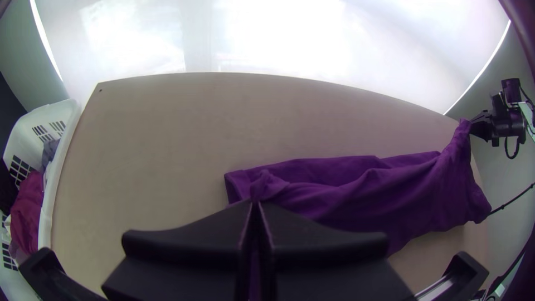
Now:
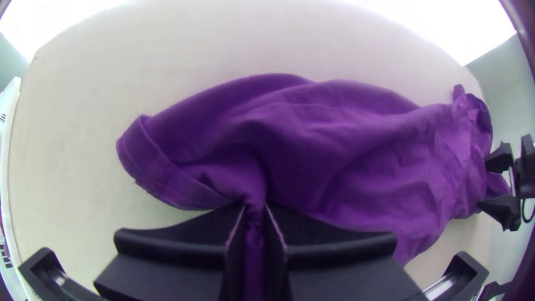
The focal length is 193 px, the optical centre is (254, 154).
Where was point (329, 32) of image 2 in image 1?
[334, 116]
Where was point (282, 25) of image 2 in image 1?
[308, 113]
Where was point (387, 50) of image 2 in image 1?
[372, 122]
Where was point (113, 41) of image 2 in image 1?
[196, 106]
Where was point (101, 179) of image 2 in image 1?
[197, 199]
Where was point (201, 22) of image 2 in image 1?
[260, 107]
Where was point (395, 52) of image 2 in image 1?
[378, 122]
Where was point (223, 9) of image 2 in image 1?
[272, 99]
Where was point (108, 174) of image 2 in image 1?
[204, 196]
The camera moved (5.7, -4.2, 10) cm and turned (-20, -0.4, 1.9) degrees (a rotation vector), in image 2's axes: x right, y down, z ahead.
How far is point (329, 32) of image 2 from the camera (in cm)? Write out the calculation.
Same point in image 1: (334, 116)
Lens distortion: too large to triangulate
Estimated depth ~ 15.9 cm
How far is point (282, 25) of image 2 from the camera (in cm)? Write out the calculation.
Same point in image 1: (308, 113)
Lens distortion: too large to triangulate
Estimated depth ~ 15.3 cm
